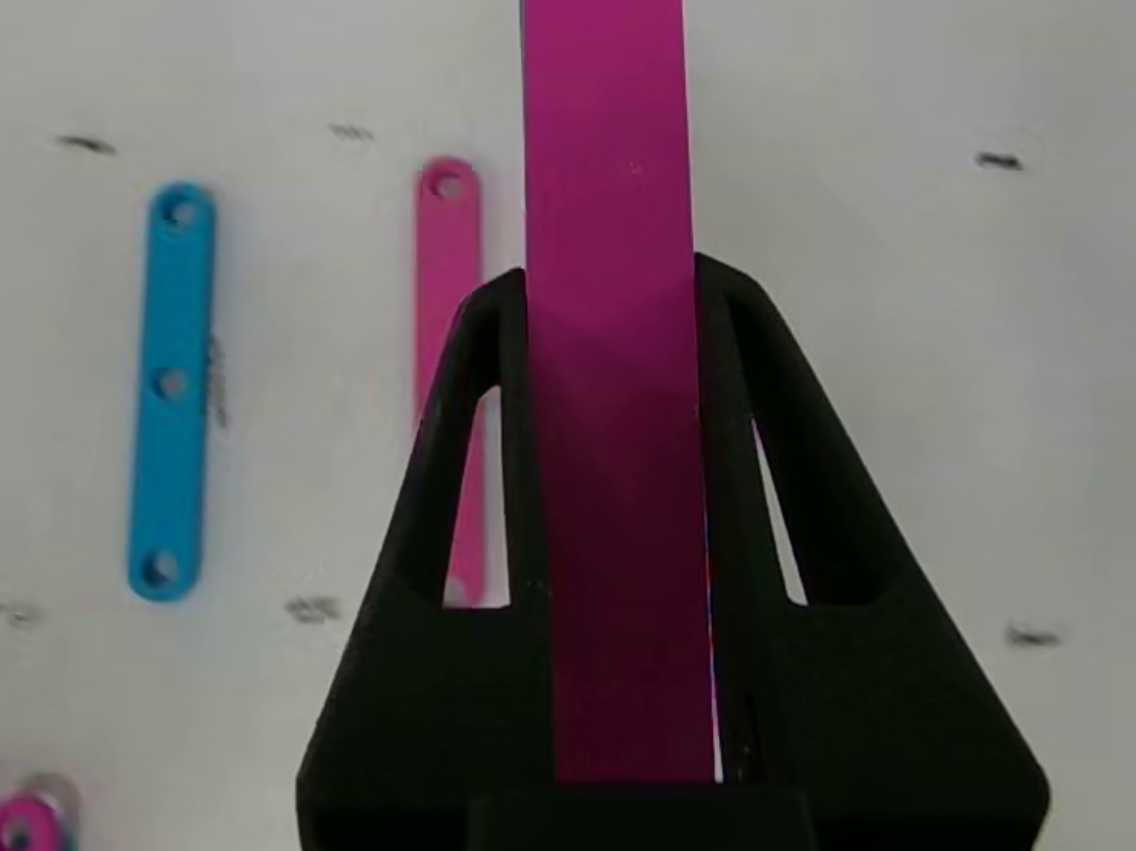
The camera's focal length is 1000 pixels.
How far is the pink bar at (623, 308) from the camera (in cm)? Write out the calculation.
Physical size ≈ 2.1 cm
Edges: (528, 314), (697, 305)
Size in the image = √((697 − 528)² + (314 − 305)²) = 169 px
Distance = focal length × physical size ÷ size in the image = 1000 × 2.1 ÷ 169 = 12.4 cm
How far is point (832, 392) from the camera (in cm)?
26.5
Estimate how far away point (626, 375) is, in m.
0.121
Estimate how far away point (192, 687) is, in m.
0.260
